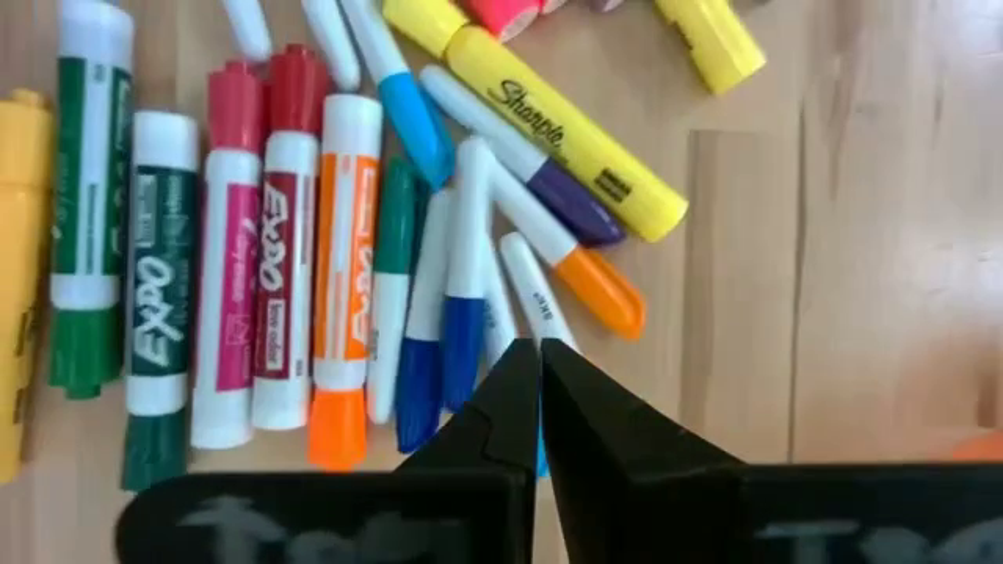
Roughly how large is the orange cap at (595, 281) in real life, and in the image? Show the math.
Actual size ≈ 3.8 cm
Edge pixels: (568, 254), (642, 328)
Apparent size = sqrt((642 - 568)^2 + (328 - 254)^2) = 105 px
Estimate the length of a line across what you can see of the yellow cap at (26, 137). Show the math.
Actual size ≈ 3.0 cm
Edge pixels: (26, 90), (26, 185)
Apparent size = 185 - 90 = 95 px
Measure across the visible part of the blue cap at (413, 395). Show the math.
Actual size ≈ 1.5 cm
Edge pixels: (395, 395), (441, 395)
Apparent size = 441 - 395 = 46 px
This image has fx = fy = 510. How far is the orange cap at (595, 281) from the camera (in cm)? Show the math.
Distance = focal length * actual size / apparent size = 510 * 3.8 / 105 = 18.5 cm
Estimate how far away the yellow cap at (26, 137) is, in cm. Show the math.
Distance = focal length * actual size / apparent size = 510 * 3.0 / 95 = 16.1 cm
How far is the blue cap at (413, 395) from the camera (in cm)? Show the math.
Distance = focal length * actual size / apparent size = 510 * 1.5 / 46 = 16.6 cm
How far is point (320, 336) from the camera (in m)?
0.166
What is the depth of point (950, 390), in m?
0.199
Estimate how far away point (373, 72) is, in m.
0.170
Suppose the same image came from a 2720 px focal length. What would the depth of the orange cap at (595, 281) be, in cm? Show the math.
Distance = focal length * actual size / apparent size = 2720 * 3.8 / 105 = 98.4 cm
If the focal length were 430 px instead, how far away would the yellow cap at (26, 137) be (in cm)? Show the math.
Distance = focal length * actual size / apparent size = 430 * 3.0 / 95 = 13.6 cm
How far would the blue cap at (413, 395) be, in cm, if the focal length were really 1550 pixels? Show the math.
Distance = focal length * actual size / apparent size = 1550 * 1.5 / 46 = 50.5 cm
